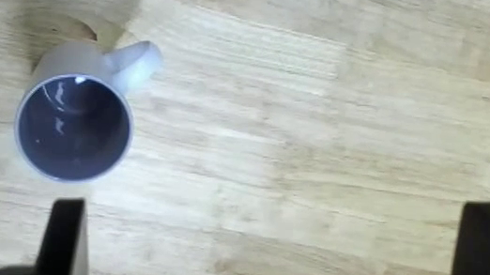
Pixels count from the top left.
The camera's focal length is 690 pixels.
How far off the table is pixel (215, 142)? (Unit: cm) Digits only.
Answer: 0.0
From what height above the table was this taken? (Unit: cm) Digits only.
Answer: 58.8
